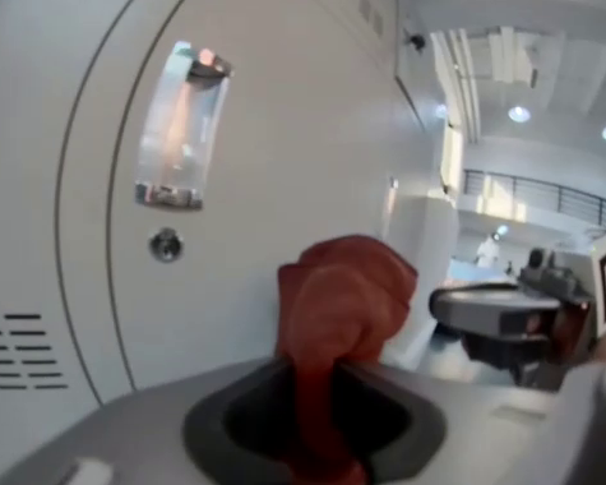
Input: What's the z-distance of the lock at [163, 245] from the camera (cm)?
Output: Maybe 10.4 centimeters.
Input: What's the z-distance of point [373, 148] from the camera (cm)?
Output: Maybe 23.8 centimeters.
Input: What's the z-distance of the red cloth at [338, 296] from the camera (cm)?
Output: Maybe 9.8 centimeters.
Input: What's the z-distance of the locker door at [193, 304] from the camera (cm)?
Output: Maybe 12.2 centimeters.
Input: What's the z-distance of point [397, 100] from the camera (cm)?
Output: Maybe 26.7 centimeters.
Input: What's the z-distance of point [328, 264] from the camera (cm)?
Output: Maybe 11.0 centimeters.
